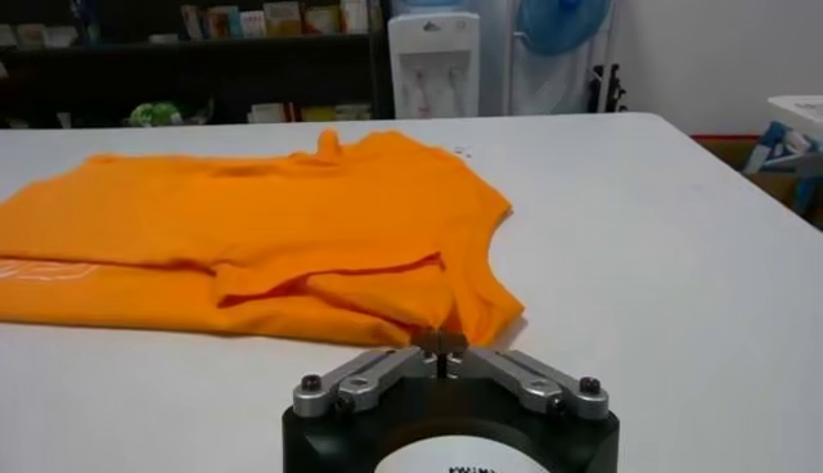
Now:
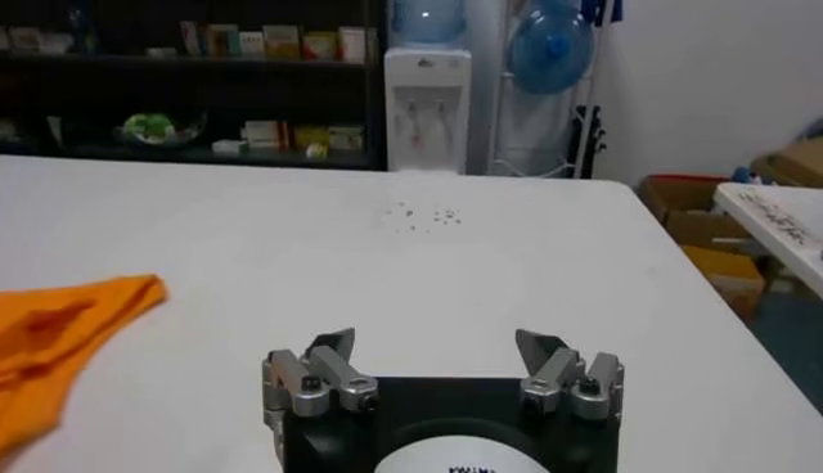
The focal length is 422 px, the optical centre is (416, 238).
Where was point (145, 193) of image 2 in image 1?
[139, 152]
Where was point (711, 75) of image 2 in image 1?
[739, 22]
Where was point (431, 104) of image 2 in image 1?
[439, 71]
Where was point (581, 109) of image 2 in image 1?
[599, 69]
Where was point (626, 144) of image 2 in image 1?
[648, 105]
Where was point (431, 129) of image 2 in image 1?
[441, 97]
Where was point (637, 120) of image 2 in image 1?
[658, 78]
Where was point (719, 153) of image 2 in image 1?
[749, 108]
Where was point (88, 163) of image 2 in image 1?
[82, 132]
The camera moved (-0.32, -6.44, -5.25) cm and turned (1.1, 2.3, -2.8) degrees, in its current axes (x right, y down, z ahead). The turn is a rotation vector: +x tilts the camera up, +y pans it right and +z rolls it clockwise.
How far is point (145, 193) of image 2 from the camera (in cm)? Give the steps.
Match in image 1: (139, 152)
Lens distortion: small
With the camera's turn undone = (139, 152) rotated by (-1.1, -2.3, 2.8) degrees = (120, 144)
Parallax in y = 144 - 193 = -49 px
Pixels from centre = 144 - 238 = -94 px
Depth = (focal length * move down - pixels from centre * move ahead) / parallax = (422 * (-6.44) - (-94) * (-5.25)) / (-49) = (-2717.68 - 493.5) / (-49) = -3211.18 / (-49) = 65.5 cm
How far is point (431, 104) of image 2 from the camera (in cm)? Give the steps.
Match in image 1: (439, 71)
Lens distortion: small
With the camera's turn undone = (439, 71) rotated by (-1.1, -2.3, 2.8) degrees = (430, 81)
Parallax in y = 81 - 104 = -23 px
Pixels from centre = 81 - 238 = -157 px
Depth = (focal length * move down - pixels from centre * move ahead) / parallax = (422 * (-6.44) - (-157) * (-5.25)) / (-23) = (-2717.68 - 824.25) / (-23) = -3541.93 / (-23) = 154.0 cm
